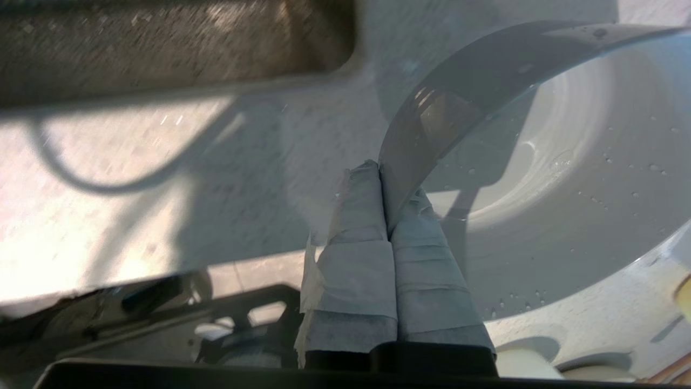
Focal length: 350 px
Along the viewing direction, how far away is pixel (335, 178), in meters?
0.19
How far away does pixel (597, 374) sit from the point where this was shot, in meters?
0.38
Pixel (597, 374) is how far from pixel (335, 178), in meters?
0.41
